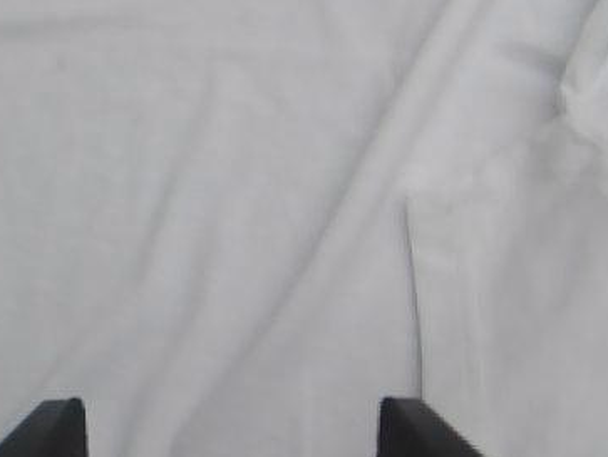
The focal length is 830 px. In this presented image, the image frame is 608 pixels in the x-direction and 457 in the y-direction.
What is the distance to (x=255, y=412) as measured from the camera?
30.8cm

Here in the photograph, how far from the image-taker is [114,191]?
1.139 feet

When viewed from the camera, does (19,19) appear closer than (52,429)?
No

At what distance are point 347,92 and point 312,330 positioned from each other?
0.099 m

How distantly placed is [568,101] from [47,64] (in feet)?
0.732

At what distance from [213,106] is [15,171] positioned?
94mm

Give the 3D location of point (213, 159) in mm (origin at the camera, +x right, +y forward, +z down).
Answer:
(-38, 343, -29)

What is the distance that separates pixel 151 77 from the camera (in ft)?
1.184

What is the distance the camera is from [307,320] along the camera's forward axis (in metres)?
0.316

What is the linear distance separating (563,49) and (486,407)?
0.463 feet

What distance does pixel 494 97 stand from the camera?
0.331 metres

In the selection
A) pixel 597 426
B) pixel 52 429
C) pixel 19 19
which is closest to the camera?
pixel 52 429

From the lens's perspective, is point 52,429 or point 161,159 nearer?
point 52,429

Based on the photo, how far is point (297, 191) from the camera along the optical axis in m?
0.332

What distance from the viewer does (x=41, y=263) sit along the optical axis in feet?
1.126

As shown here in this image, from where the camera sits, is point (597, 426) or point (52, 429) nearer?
point (52, 429)

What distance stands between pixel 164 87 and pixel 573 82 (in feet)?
0.540

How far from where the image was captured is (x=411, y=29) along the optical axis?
346 millimetres

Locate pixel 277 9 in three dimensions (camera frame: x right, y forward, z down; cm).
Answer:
(-1.2, 36.1, -9.5)

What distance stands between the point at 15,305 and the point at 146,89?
109mm

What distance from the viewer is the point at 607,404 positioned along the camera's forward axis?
0.293 m

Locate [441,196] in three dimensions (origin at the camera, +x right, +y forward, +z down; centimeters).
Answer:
(5.2, 32.3, -1.2)

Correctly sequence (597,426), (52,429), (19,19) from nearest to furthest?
(52,429) < (597,426) < (19,19)
